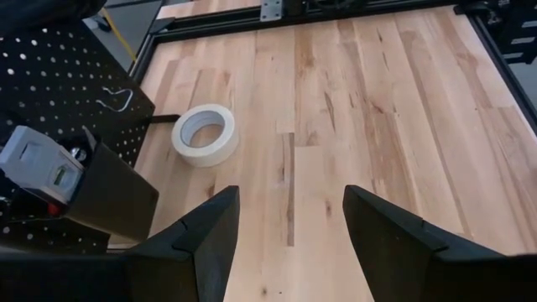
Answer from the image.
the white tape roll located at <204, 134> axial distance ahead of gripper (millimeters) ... 399
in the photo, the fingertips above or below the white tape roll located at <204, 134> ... below
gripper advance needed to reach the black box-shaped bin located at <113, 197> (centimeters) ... 18
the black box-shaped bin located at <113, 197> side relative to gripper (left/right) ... left
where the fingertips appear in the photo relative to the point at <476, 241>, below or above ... above
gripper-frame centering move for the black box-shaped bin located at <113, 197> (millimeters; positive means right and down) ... [-190, 97]
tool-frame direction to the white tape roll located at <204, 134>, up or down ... down
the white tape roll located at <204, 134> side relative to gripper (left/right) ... left
